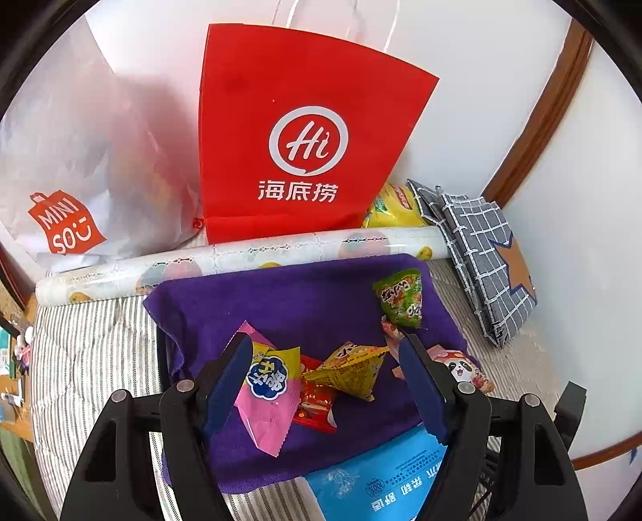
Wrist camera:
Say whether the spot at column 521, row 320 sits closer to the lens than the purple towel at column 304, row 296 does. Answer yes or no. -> no
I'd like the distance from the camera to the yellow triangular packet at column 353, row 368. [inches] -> 7.4 inches
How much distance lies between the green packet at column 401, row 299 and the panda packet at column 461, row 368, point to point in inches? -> 4.3 inches
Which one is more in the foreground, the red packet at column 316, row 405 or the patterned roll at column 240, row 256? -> the red packet
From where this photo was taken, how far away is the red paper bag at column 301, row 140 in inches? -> 8.9 inches
